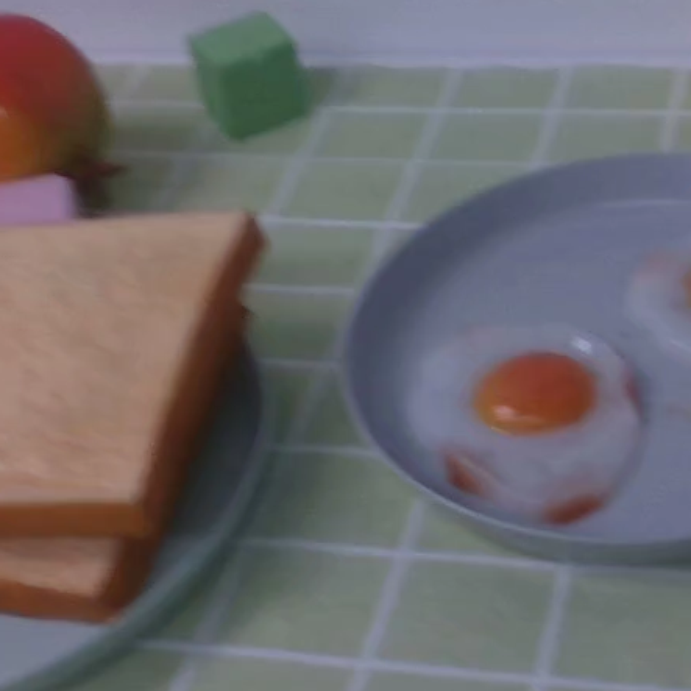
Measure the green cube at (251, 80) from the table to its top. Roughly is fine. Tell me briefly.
I'd say 3 centimeters.
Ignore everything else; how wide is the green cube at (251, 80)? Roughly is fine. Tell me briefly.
Close to 4 centimeters.
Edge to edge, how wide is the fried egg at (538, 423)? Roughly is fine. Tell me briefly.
The fried egg at (538, 423): about 7 centimeters.
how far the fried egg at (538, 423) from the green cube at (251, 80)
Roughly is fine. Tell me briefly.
Best guess: 23 centimeters.
